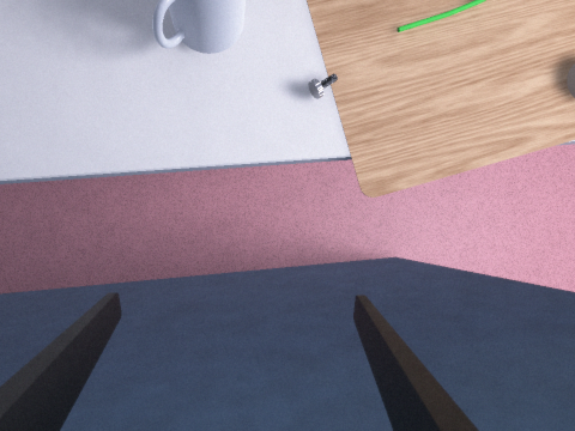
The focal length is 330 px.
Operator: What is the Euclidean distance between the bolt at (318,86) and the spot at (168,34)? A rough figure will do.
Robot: 199 mm.
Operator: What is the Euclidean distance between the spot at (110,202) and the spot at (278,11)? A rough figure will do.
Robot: 887 mm.
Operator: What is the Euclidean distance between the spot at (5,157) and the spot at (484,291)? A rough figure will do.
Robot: 802 mm.
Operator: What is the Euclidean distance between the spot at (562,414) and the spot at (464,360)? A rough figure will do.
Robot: 102 mm.
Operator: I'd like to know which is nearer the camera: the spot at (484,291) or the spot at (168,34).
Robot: The spot at (168,34).
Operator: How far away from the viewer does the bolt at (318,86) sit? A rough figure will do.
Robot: 412 mm.
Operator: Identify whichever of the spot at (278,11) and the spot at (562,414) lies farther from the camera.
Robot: The spot at (278,11).
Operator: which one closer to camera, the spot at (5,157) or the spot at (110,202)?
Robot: The spot at (5,157).
